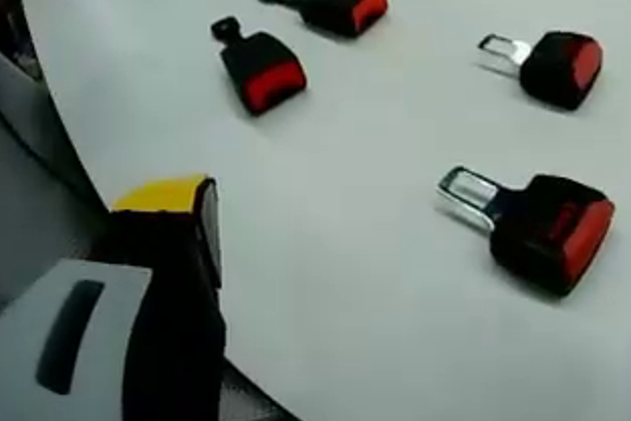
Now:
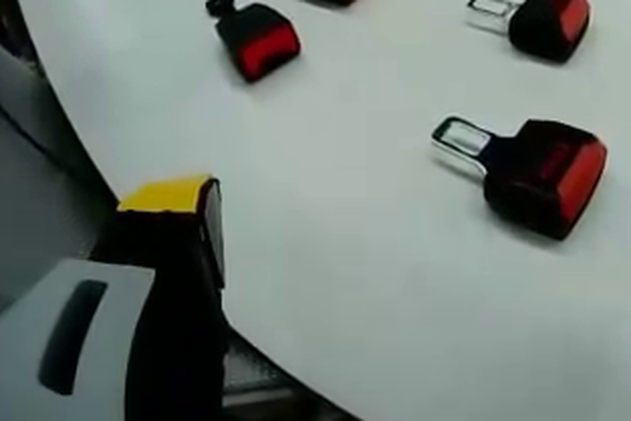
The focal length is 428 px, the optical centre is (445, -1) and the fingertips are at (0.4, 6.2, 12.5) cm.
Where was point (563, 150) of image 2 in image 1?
[571, 209]
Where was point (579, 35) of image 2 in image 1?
[590, 82]
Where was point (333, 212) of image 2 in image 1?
[336, 255]
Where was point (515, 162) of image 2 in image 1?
[523, 221]
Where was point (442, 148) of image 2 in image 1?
[448, 198]
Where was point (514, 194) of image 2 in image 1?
[520, 251]
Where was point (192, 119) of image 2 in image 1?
[196, 147]
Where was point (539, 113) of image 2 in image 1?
[547, 167]
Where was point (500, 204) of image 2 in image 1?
[506, 259]
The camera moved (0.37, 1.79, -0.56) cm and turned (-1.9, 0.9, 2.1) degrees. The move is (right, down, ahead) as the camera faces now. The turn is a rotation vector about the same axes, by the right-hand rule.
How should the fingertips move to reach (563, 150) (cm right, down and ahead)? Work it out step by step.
Match in image 1: (571, 209)
Lens distortion: too large to triangulate
Depth ≈ 18.5 cm
Right of the camera ≈ 5.5 cm
Down from the camera ≈ 7.0 cm
Offset = (right, down, depth) − fingertips = (5.5, 7.0, 18.5) − (0.4, 6.2, 12.5) = (5.1, 0.8, 6.0) cm
Would the fingertips close on that exact spot? no
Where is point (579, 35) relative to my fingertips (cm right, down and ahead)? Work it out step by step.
Match in image 1: (590, 82)
Lens distortion: too large to triangulate
Depth ≈ 28.7 cm
Right of the camera ≈ 9.3 cm
Down from the camera ≈ 2.5 cm
Offset = (right, down, depth) − fingertips = (9.3, 2.5, 28.7) − (0.4, 6.2, 12.5) = (8.9, -3.7, 16.2) cm
Would the fingertips close on that exact spot? no
